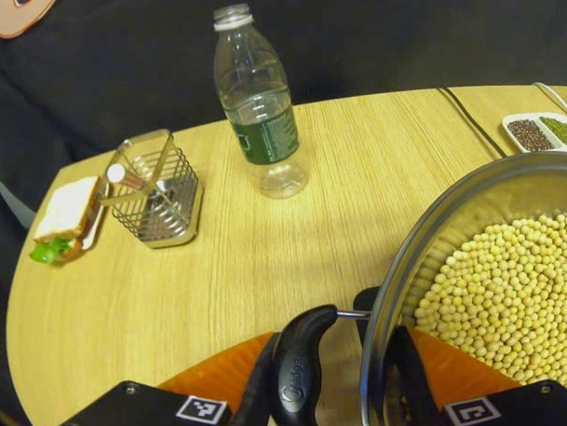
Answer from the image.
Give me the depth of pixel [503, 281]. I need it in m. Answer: The camera sees pixel [503, 281] at a depth of 0.157 meters.
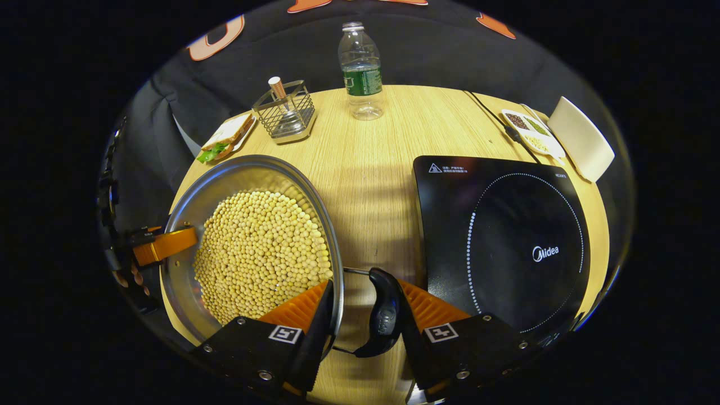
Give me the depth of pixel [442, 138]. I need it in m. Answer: The camera sees pixel [442, 138] at a depth of 0.242 meters.
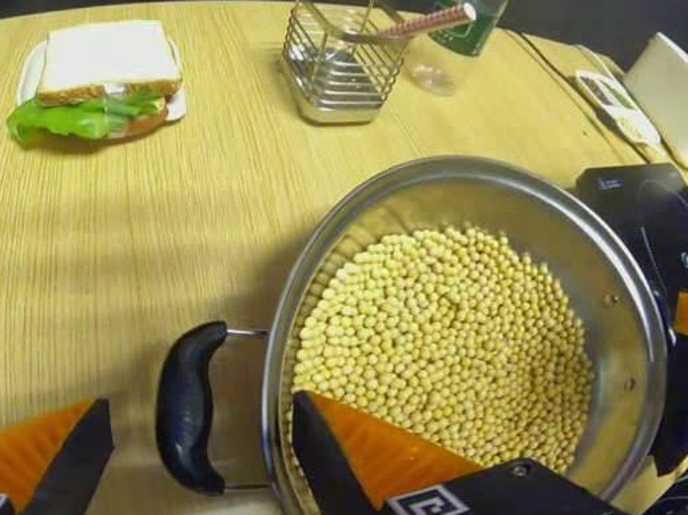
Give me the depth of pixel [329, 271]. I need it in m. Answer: The camera sees pixel [329, 271] at a depth of 0.231 meters.
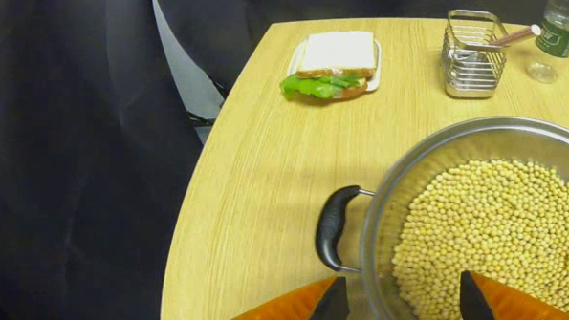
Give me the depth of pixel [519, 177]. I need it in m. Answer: The camera sees pixel [519, 177] at a depth of 0.247 meters.
